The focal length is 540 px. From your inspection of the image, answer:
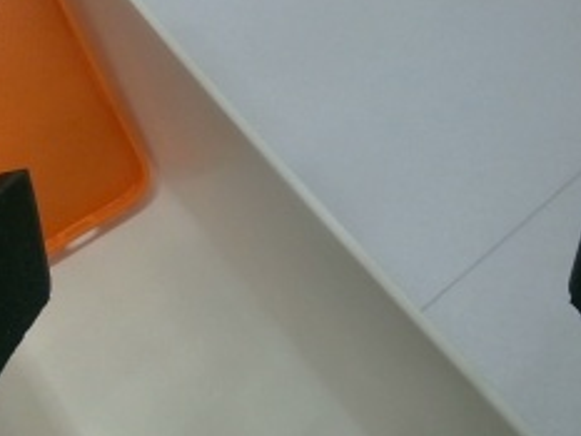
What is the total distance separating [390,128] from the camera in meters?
0.26

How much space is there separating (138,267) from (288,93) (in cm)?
11.3

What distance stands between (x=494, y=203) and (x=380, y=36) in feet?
0.36

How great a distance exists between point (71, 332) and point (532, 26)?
284 millimetres

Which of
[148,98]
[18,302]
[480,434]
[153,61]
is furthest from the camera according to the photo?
[148,98]

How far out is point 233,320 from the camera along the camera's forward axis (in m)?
0.21

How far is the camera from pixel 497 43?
297 millimetres

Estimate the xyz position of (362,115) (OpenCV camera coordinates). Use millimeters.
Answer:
(35, -49, 265)

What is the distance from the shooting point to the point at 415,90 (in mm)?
276

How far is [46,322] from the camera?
201 mm

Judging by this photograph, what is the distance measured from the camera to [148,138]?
21.5cm

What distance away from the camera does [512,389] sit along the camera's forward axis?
0.693 feet

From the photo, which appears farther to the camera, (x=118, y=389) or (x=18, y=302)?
(x=118, y=389)

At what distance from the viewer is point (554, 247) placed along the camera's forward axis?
0.796 ft

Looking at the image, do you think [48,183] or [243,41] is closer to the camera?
[48,183]

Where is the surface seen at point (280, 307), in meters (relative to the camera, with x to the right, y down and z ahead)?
(-0.004, 0.035, 0.211)

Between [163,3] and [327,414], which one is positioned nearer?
[327,414]

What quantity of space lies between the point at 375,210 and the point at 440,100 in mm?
74

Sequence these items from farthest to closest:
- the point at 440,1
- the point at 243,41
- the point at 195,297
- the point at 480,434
the point at 440,1, the point at 243,41, the point at 195,297, the point at 480,434

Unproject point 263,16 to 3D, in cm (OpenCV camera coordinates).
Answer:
(-1.5, -10.6, 28.8)

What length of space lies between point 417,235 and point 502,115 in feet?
0.28

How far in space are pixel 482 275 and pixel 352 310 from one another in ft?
0.36

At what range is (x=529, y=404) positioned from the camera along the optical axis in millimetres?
209
